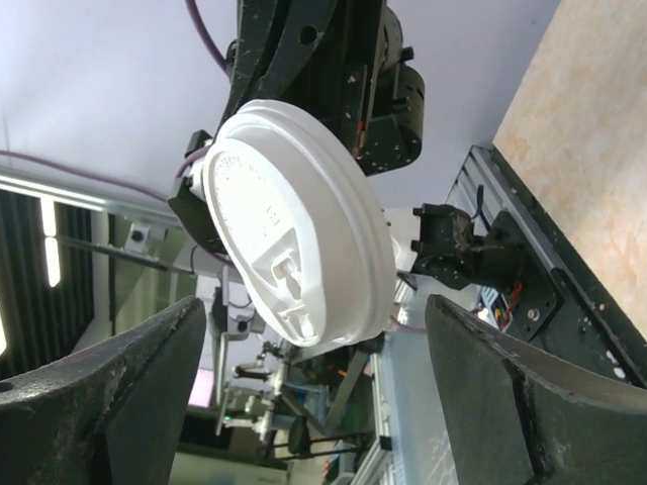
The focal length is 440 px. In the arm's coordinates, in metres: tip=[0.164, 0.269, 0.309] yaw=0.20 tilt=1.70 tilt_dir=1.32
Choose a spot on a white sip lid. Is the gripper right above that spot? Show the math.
White sip lid: at (289, 191)
Where the gripper would land: (315, 305)
Gap right in the picture ≈ 0.040 m, ignoring height (the point only appears left of the landing spot because of the viewpoint)
Gap up in the picture ≈ -0.013 m, ignoring height (the point only appears above the landing spot because of the viewpoint)
Picture right, in the arm's axes = (cos(yaw), sin(yaw)) = (cos(0.20), sin(0.20)) = (0.980, 0.199)
Picture up, in the arm's axes = (-sin(yaw), cos(yaw)) = (-0.199, 0.980)
Move = gap right * picture right + gap up * picture up = 0.040 * (0.980, 0.199) + (-0.013) * (-0.199, 0.980) = (0.042, -0.005) m
Goal = tip + move = (0.164, 0.269) + (0.042, -0.005) = (0.206, 0.264) m
Length of the move = sqrt(0.042^2 + (-0.005)^2) = 0.042 m
Lined up (within 0.02 m)? 0.042 >= 0.02, so no
